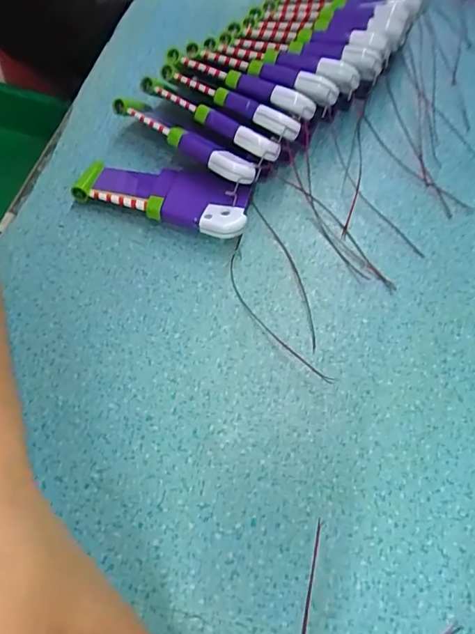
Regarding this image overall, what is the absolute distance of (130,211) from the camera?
0.323 m

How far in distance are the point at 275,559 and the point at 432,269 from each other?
20.0cm

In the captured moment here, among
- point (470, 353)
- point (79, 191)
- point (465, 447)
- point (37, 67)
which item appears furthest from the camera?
point (37, 67)

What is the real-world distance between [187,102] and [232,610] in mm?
314

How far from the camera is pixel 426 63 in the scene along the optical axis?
1.316 feet

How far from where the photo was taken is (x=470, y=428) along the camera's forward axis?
10.66 inches

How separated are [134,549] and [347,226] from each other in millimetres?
236

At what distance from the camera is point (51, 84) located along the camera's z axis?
2.542 ft

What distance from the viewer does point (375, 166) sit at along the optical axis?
14.34 inches

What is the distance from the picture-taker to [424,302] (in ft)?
1.001

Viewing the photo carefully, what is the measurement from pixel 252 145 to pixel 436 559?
0.258 m

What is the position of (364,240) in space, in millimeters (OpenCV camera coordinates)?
(86, -52, 328)

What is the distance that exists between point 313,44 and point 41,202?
0.227m

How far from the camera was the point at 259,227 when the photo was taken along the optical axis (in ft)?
1.050

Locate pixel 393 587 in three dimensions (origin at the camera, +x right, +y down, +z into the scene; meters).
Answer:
(0.075, 0.130, 0.234)

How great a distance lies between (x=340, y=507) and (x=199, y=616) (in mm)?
86

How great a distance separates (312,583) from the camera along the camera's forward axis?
234mm

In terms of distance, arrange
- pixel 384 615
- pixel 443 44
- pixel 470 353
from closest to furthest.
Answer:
pixel 384 615
pixel 470 353
pixel 443 44

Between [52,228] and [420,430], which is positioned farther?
[52,228]

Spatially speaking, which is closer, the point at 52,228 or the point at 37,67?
the point at 52,228

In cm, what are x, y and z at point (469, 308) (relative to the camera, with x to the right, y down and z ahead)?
(14.5, -0.5, 30.4)

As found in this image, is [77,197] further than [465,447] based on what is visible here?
Yes

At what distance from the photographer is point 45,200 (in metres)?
0.340
